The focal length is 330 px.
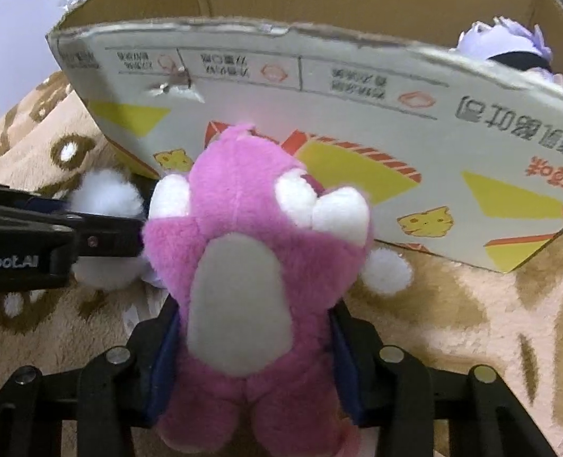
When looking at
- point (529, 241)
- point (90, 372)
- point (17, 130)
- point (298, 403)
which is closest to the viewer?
point (90, 372)

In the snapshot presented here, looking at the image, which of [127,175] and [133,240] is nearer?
[133,240]

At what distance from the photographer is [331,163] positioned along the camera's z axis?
123 millimetres

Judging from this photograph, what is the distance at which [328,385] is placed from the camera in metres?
0.091

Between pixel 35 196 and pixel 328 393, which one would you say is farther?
pixel 35 196

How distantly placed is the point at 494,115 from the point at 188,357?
0.115 m

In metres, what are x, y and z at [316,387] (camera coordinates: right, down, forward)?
(0.011, 0.048, 0.090)

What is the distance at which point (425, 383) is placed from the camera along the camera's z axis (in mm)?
67

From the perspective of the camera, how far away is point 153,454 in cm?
11.6

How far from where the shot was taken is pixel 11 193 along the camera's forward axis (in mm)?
127

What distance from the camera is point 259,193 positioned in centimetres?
9.9

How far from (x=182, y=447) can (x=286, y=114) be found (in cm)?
11.5

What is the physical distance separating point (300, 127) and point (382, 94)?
0.110ft

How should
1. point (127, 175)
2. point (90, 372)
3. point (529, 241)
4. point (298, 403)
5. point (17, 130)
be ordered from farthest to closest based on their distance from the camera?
1. point (17, 130)
2. point (127, 175)
3. point (529, 241)
4. point (298, 403)
5. point (90, 372)

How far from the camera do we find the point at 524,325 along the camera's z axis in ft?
0.430

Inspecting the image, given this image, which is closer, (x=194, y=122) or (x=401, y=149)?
(x=401, y=149)

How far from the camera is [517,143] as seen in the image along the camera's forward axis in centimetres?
8.0

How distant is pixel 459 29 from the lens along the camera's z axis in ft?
0.540

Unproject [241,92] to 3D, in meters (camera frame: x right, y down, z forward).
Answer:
(-0.013, -0.045, 0.102)

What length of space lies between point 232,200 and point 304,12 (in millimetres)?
178

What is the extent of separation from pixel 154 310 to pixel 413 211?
0.133 metres

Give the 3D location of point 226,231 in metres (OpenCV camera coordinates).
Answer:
(-0.017, 0.001, 0.098)
